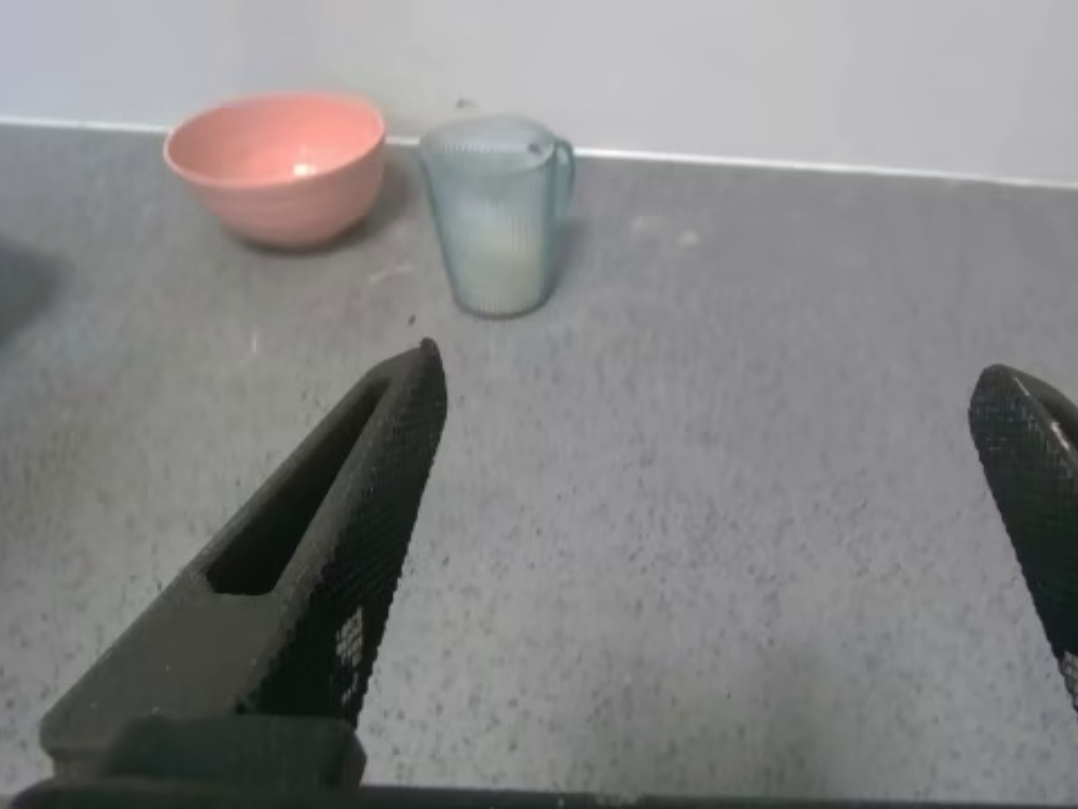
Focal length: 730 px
Compared with the left side of the image, does the right side show less or more of the pink bowl seen at <275, 156>? less
With col = int(2 * x / width), which index would the pink bowl seen at <275, 156> get, column 0 or column 1? column 0
